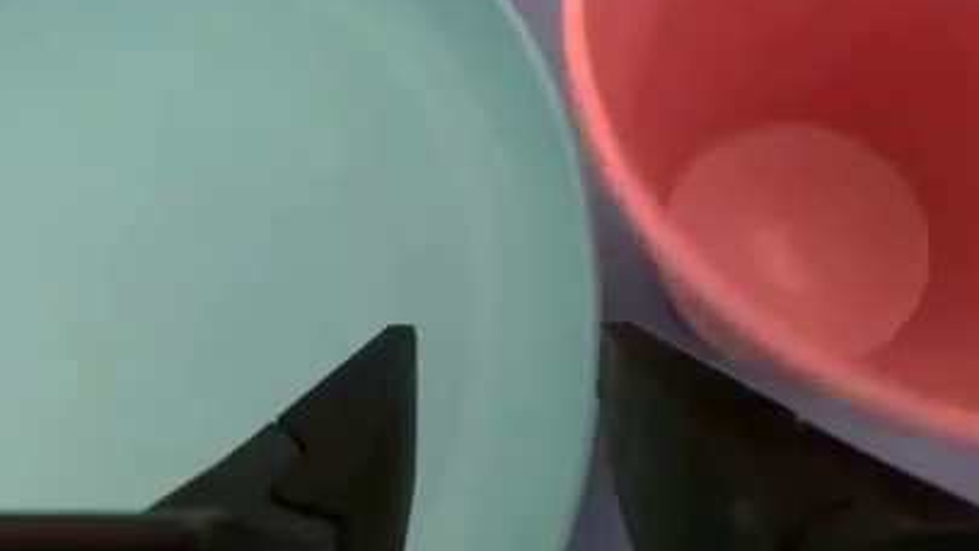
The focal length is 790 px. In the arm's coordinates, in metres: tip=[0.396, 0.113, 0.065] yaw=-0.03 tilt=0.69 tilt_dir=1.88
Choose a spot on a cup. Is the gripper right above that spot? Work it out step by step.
Cup: at (861, 122)
Where the gripper would land: (546, 379)
Error right in the image: about 0.063 m
Error up in the image: about 0.049 m
Image right, in the arm's axes = (cos(yaw), sin(yaw)) = (cos(-0.03), sin(-0.03)) = (1.000, -0.030)
Image up, in the arm's axes = (-sin(yaw), cos(yaw)) = (0.030, 1.000)
Move = error right * image right + error up * image up = 0.063 * (1.000, -0.030) + 0.049 * (0.030, 1.000) = (0.064, 0.047) m
Target = tip + move = (0.396, 0.113) + (0.064, 0.047) = (0.460, 0.160) m
Length of the move = sqrt(0.064^2 + 0.047^2) = 0.079 m
Lined up (within 0.02 m)? 0.079 >= 0.02, so no
